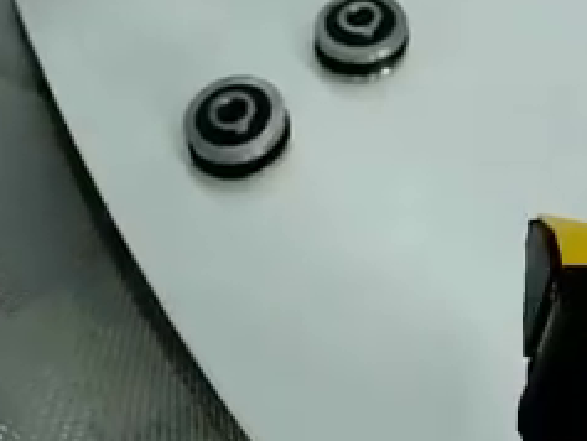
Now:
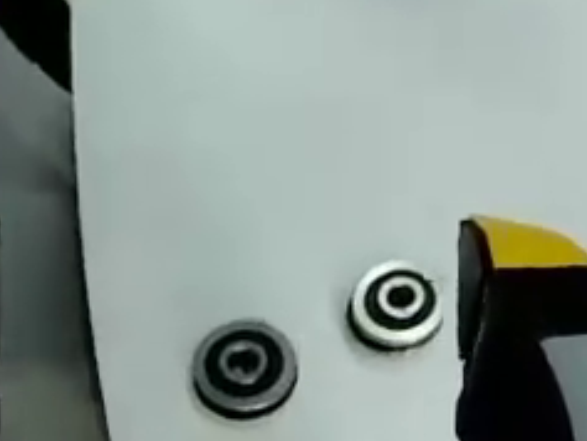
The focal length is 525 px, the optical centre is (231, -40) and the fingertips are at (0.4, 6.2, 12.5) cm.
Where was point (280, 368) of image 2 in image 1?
[269, 110]
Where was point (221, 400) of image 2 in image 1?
[219, 155]
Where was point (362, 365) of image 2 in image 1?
[341, 94]
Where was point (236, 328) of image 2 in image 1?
[218, 86]
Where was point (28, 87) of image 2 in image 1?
out of view
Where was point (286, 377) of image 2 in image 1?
[276, 117]
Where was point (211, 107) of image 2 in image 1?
out of view
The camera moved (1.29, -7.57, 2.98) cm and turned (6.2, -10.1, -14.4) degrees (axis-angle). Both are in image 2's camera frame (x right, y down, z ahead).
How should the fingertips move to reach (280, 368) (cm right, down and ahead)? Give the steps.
In image 1: (269, 110)
Lens distortion: too large to triangulate
Depth ≈ 15.9 cm
Right of the camera ≈ 1.9 cm
Down from the camera ≈ 16.0 cm
From the fingertips = (right, down, depth) - fingertips = (1.9, 16.0, 15.9) - (0.4, 6.2, 12.5) = (1.5, 9.8, 3.4) cm
Between the fingers? no
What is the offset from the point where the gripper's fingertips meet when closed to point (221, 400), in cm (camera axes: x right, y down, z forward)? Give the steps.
In image 1: (219, 155)
Lens distortion: too large to triangulate
Depth ≈ 15.1 cm
Right of the camera ≈ -0.4 cm
Down from the camera ≈ 17.1 cm
From the fingertips = (right, down, depth) - fingertips = (-0.4, 17.1, 15.1) - (0.4, 6.2, 12.5) = (-0.8, 10.9, 2.6) cm
Between the fingers? no
